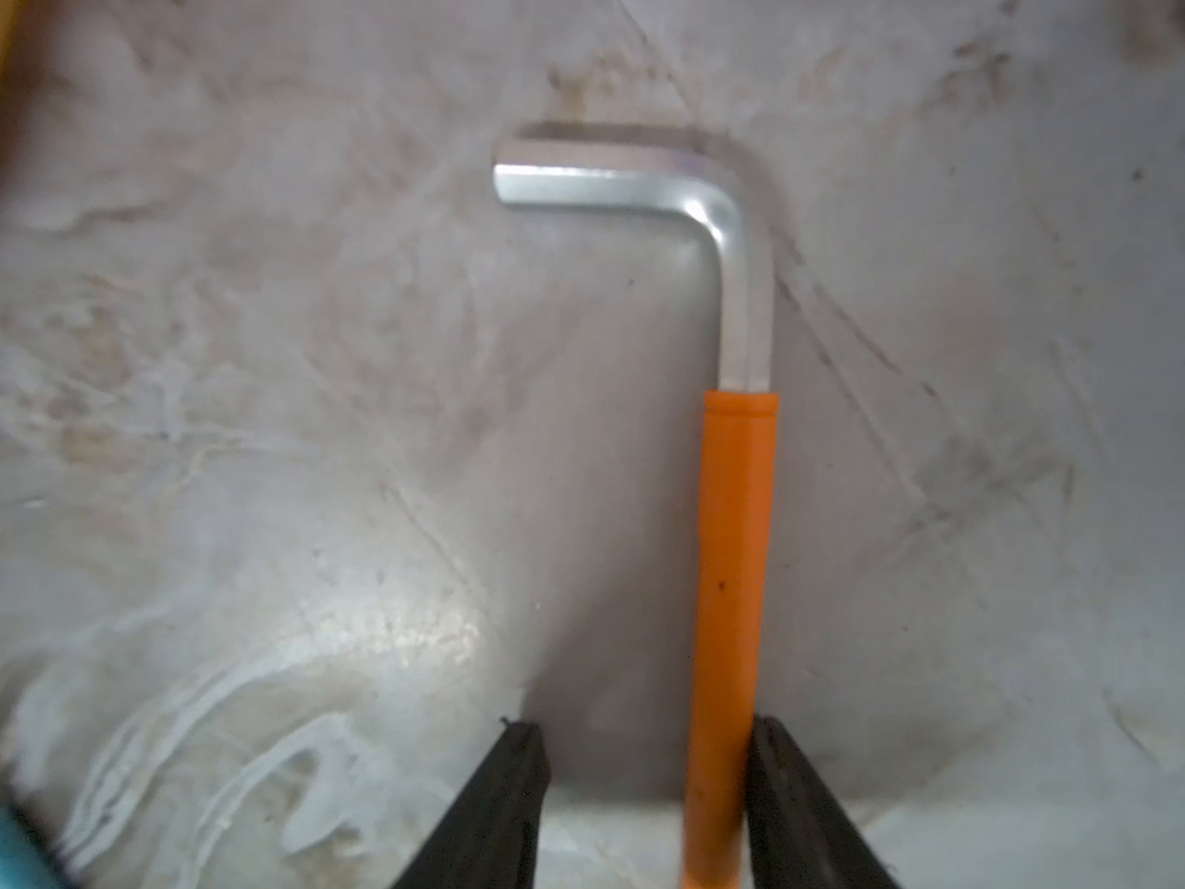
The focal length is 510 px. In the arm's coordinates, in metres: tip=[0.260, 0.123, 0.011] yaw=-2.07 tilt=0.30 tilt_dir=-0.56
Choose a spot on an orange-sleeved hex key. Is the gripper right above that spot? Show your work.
Orange-sleeved hex key: at (597, 175)
Going straight down, the gripper lands at: (648, 740)
Offset right in the picture: about -0.009 m
Offset up in the picture: about 0.092 m
Picture right, in the arm's axes = (cos(yaw), sin(yaw)) = (cos(-2.07), sin(-2.07)) = (-0.479, -0.878)
Picture up, in the arm's axes = (-sin(yaw), cos(yaw)) = (0.878, -0.479)
Move = offset right * picture right + offset up * picture up = -0.009 * (-0.479, -0.878) + 0.092 * (0.878, -0.479) = (0.085, -0.036) m
New position = tip + move = (0.260, 0.123) + (0.085, -0.036) = (0.345, 0.087) m
Length of the move = sqrt(0.085^2 + (-0.036)^2) = 0.092 m
Lined up (within 0.02 m)? 0.092 >= 0.02, so no
